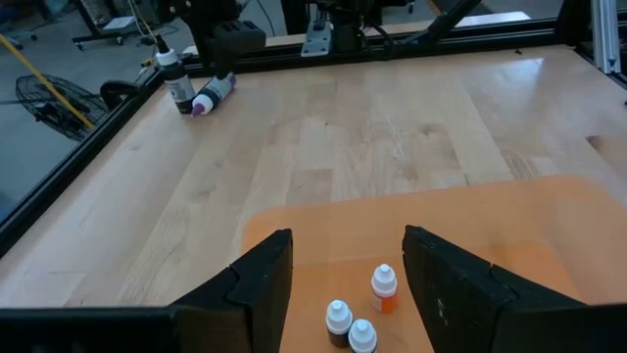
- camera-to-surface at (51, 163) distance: 200.2 cm
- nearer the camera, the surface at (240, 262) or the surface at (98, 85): the surface at (240, 262)
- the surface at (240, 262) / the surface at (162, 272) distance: 25.8 cm
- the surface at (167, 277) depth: 29.0 cm
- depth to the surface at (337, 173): 36.3 cm
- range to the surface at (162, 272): 29.5 cm
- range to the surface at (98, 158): 45.2 cm
